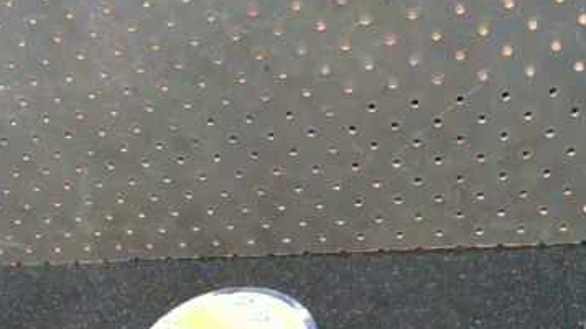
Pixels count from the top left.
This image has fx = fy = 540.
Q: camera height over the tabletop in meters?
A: It's 0.226 metres up.
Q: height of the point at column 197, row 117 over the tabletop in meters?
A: It's 0.107 metres up.
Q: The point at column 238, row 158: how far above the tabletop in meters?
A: Its height is 0.077 metres.
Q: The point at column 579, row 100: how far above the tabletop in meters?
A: Its height is 0.097 metres.
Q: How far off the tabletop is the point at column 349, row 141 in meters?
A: It's 0.083 metres up.
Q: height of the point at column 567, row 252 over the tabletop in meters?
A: Its height is 0.000 metres.
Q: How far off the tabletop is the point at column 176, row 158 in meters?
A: Its height is 0.080 metres.
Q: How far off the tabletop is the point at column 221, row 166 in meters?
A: It's 0.072 metres up.
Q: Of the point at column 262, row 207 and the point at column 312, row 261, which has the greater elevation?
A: It's the point at column 262, row 207.
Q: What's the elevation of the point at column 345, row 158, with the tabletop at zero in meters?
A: Its height is 0.072 metres.
